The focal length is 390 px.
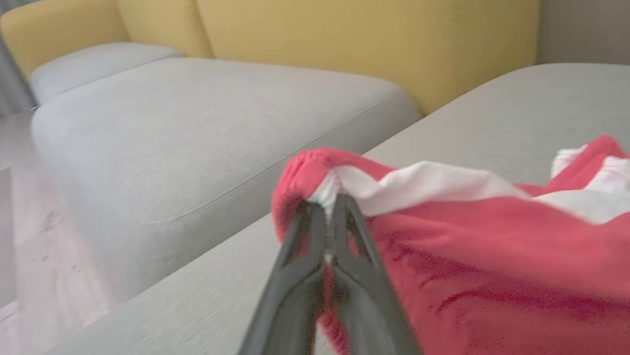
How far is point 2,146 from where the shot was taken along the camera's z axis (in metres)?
2.223

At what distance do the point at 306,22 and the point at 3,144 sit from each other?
218.0 cm

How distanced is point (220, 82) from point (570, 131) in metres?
0.739

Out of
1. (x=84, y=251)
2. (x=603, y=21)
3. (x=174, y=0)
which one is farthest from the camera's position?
(x=174, y=0)

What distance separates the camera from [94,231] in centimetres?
65.0

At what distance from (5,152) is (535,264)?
2.628 metres

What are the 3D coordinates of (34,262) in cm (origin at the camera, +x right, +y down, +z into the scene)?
(-79.1, 24.0, 110.8)

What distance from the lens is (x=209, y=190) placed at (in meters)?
0.534

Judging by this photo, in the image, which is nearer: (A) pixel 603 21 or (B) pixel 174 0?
(A) pixel 603 21

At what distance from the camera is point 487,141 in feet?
1.321

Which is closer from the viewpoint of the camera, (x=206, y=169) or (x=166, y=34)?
(x=206, y=169)

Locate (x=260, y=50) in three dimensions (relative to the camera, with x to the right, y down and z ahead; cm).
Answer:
(-17.1, -40.0, 124.0)

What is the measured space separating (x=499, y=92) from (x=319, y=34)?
1.792 ft

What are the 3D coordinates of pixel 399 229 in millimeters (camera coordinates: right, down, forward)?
(26, 16, 118)

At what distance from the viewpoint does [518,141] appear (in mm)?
387

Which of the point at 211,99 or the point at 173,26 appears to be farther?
the point at 173,26

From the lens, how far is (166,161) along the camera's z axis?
0.598 meters

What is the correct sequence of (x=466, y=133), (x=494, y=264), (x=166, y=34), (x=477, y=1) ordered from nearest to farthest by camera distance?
(x=494, y=264) → (x=466, y=133) → (x=477, y=1) → (x=166, y=34)

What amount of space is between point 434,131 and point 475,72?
34.1 centimetres

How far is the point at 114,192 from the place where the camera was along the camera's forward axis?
588 millimetres

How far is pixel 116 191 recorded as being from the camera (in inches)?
23.19

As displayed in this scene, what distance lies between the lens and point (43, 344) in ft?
2.734

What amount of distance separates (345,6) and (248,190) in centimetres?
51.7
